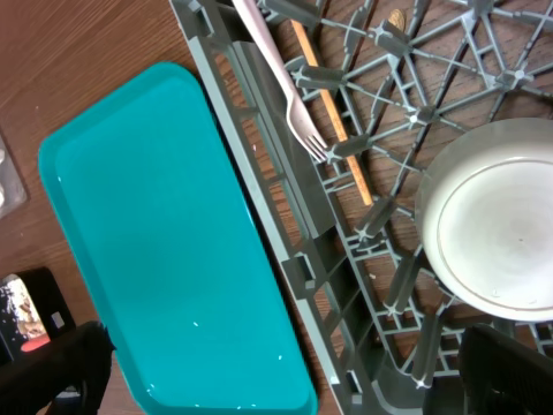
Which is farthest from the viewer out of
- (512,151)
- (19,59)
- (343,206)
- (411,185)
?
(19,59)

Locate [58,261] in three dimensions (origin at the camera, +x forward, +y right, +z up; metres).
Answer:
(0.566, -0.328, -0.081)

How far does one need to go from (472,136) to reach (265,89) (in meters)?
0.150

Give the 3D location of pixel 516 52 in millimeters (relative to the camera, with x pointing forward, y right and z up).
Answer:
(239, 158, 102)

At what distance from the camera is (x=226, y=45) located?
26.9 cm

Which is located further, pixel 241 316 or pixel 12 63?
pixel 12 63

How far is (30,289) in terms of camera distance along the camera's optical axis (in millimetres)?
550

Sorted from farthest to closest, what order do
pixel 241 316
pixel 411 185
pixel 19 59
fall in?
pixel 19 59, pixel 241 316, pixel 411 185

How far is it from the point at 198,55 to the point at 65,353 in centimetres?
21.1

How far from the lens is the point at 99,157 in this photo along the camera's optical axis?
0.464m

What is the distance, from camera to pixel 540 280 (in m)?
0.188

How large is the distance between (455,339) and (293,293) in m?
0.150

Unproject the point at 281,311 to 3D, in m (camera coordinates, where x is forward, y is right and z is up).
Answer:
(0.389, 0.006, -0.109)

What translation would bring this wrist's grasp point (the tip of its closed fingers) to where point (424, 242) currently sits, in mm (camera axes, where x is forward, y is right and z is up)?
(122, 85, 14)

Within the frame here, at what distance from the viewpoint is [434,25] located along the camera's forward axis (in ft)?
0.849

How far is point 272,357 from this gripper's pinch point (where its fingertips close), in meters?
0.344

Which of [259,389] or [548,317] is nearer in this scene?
[548,317]

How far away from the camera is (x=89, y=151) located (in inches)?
18.52

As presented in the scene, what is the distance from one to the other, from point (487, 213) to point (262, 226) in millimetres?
227

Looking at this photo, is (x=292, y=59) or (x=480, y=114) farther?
(x=292, y=59)

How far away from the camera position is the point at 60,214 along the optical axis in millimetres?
513

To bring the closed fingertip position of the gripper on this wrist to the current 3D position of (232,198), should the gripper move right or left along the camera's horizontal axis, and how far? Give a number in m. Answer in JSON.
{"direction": "left", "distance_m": 0.047}

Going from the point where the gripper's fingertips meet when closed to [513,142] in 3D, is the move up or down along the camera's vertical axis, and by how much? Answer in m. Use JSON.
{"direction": "up", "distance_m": 0.067}

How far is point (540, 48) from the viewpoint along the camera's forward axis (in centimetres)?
23.4

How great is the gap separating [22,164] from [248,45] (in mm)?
442

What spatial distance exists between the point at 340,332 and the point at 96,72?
0.391 m

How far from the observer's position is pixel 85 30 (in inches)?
16.83
